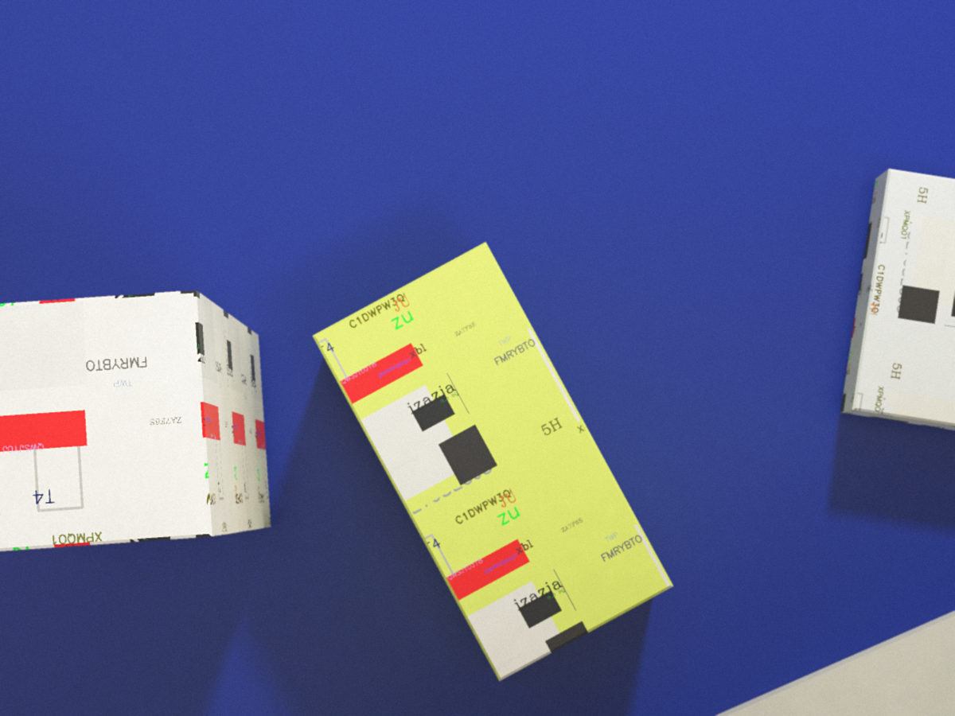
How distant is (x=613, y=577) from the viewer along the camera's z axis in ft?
2.725

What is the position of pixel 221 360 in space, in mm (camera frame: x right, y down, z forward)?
(-74, 1, 769)

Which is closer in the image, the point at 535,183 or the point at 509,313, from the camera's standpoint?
the point at 509,313

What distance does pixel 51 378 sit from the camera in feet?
2.324

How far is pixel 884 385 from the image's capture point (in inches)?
34.68

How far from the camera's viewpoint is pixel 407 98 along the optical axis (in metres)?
0.916

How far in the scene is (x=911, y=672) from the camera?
0.892 m

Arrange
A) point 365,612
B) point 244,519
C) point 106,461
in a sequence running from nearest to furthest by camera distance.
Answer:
point 106,461 → point 244,519 → point 365,612

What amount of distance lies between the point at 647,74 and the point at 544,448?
0.514 feet

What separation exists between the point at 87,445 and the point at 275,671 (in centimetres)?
21.9

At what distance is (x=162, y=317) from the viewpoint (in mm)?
709

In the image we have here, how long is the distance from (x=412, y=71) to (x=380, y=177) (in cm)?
3.9

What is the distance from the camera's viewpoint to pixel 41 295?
913mm

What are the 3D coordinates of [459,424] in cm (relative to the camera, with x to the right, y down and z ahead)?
(-0.6, 2.1, 83.3)

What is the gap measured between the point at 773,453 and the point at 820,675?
7.8 cm

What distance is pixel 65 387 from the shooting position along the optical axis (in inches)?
27.88

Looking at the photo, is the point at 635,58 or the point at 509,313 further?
the point at 635,58
